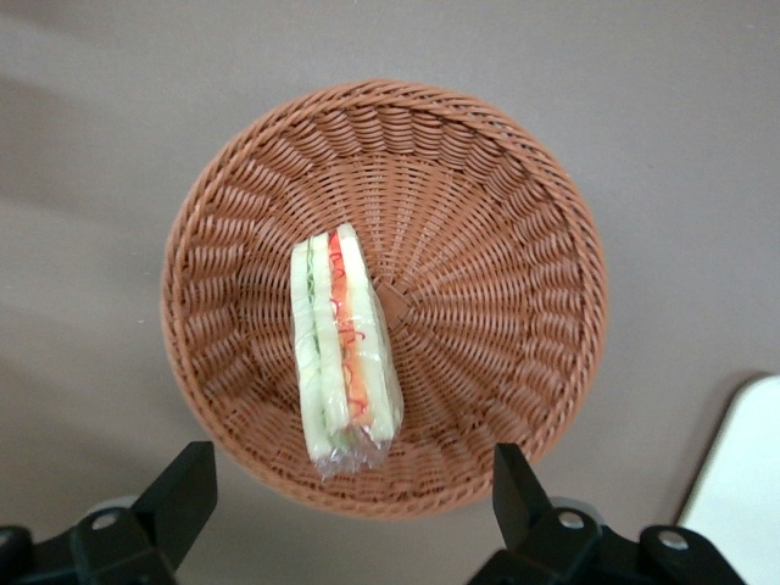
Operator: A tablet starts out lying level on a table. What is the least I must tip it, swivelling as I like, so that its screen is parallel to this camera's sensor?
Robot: 9°.
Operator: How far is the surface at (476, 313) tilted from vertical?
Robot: 89°.
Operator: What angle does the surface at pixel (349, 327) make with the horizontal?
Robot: 39°.
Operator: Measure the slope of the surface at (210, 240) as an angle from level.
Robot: 60°.
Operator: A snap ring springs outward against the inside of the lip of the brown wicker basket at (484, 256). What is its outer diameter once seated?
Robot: 10.8 inches.
